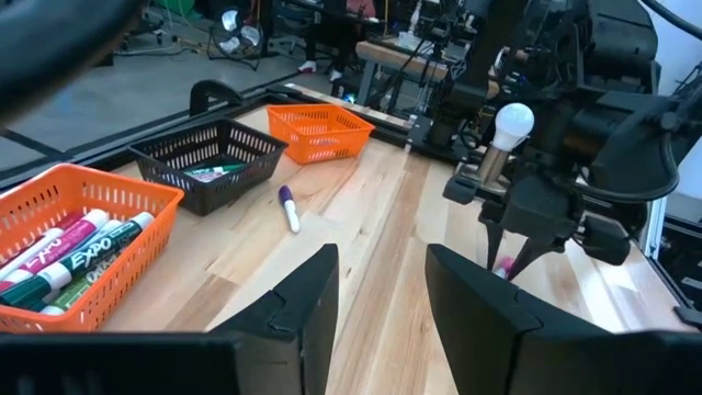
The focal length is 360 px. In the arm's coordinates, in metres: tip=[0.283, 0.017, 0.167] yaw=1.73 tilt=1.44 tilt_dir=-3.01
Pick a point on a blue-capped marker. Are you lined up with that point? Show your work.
Blue-capped marker: pixel (283, 193)
Going straight down, the gripper lands: below the picture
Gap right in the picture ≈ -0.071 m
Gap up in the picture ≈ 0.313 m
Picture right, in the arm's axes = (cos(yaw), sin(yaw)) = (cos(1.73), sin(1.73)) = (-0.159, 0.987)
Picture up, in the arm's axes = (-sin(yaw), cos(yaw)) = (-0.987, -0.159)
Move = gap right × picture right + gap up × picture up = -0.071 × (-0.159, 0.987) + 0.313 × (-0.987, -0.159) = (-0.298, -0.120) m
New position = tip + move = (0.283, 0.017) + (-0.298, -0.120) = (-0.015, -0.103) m
Distance to move = √((-0.298)² + (-0.120)²) = 0.321 m
Lined up (within 0.02 m)? 0.321 ≥ 0.02, so no
